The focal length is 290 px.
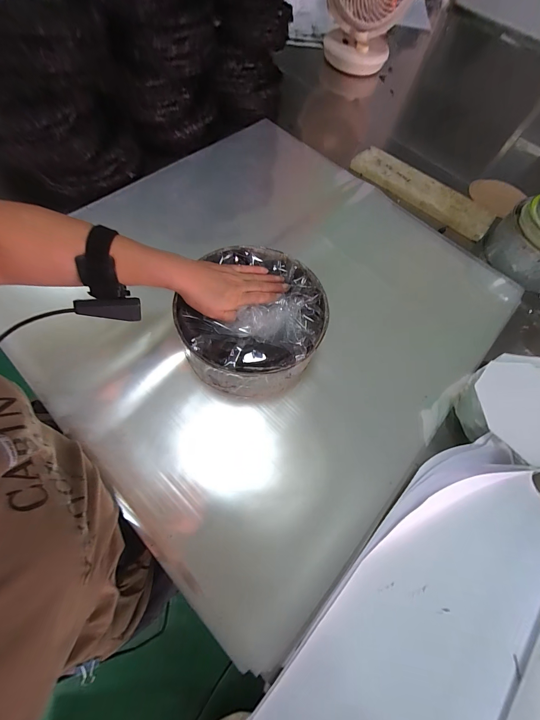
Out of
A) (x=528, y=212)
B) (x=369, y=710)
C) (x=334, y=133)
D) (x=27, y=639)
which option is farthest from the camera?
(x=334, y=133)

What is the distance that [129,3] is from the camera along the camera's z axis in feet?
1.478

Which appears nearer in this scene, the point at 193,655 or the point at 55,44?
the point at 55,44

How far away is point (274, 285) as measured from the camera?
0.410m

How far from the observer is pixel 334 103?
3.133 feet

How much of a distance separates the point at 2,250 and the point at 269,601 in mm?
461

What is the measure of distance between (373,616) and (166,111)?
88.4cm

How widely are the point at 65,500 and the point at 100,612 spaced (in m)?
0.173

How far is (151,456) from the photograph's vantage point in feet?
1.300

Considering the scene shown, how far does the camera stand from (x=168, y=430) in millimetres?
414

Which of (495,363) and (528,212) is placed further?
(528,212)

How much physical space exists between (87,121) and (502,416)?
0.798 m

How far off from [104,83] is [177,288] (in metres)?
0.452

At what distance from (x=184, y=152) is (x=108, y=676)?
1.313m

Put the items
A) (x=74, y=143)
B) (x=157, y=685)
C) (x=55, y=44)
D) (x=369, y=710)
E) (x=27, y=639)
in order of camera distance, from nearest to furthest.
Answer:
(x=27, y=639)
(x=369, y=710)
(x=55, y=44)
(x=74, y=143)
(x=157, y=685)

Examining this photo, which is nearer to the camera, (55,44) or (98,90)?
(55,44)

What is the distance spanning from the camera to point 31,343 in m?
0.413

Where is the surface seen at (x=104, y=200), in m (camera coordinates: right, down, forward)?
(-0.324, -0.312, 0.570)

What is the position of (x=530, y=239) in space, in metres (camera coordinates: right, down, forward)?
(0.481, -0.222, 0.537)

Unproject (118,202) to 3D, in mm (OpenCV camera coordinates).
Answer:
(-306, -319, 587)

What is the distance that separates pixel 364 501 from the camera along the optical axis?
1.268 feet

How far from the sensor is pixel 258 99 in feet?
2.236

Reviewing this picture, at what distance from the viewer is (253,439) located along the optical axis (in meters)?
0.420
